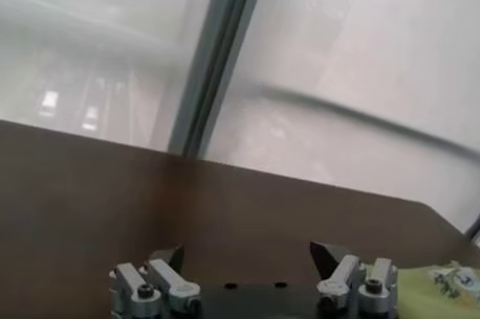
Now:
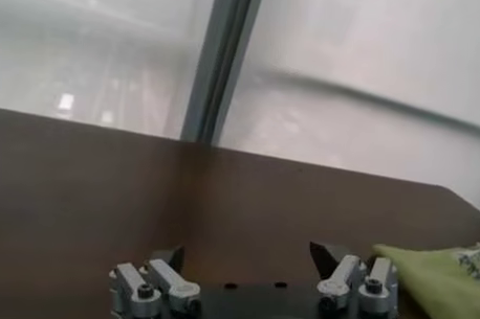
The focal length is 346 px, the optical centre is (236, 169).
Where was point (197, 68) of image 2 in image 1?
[186, 78]
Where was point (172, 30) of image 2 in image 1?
[162, 39]
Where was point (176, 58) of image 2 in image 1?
[165, 66]
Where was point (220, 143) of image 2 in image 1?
[206, 153]
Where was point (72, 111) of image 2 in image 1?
[56, 116]
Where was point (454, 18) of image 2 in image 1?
[437, 40]
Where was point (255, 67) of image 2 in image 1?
[244, 79]
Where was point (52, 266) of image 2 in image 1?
[34, 285]
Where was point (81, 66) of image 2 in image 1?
[67, 70]
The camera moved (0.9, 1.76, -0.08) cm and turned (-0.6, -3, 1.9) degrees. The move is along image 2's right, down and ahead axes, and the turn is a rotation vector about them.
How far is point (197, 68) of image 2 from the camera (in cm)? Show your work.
In image 1: (186, 78)
Lens distortion: small
Without the rotation = (186, 78) rotated by (0.6, 3, -1.9) degrees = (201, 76)
Parallax in y = 76 − 68 = 8 px, too small to triangulate
Estimated depth ≈ 78.2 cm
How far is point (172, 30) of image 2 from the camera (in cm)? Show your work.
In image 1: (162, 39)
Lens distortion: small
Without the rotation = (162, 39) rotated by (0.6, 3, -1.9) degrees = (176, 38)
Parallax in y = 38 − 30 = 8 px, too small to triangulate
Estimated depth ≈ 72.9 cm
